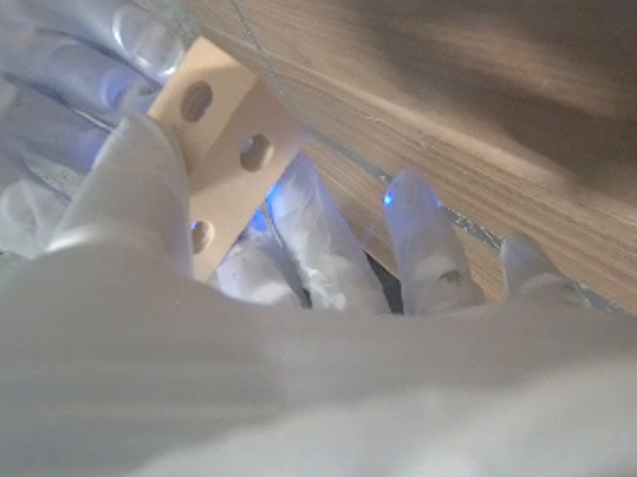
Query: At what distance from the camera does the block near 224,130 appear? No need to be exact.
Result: 13 centimeters.
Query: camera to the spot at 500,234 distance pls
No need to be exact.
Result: 30 centimeters.
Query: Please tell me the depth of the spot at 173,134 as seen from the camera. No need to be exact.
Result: 13 centimeters.
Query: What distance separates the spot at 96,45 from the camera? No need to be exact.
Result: 18 centimeters.
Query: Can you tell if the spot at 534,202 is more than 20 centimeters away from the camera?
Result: Yes.
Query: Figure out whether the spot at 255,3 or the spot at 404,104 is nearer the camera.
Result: The spot at 404,104.
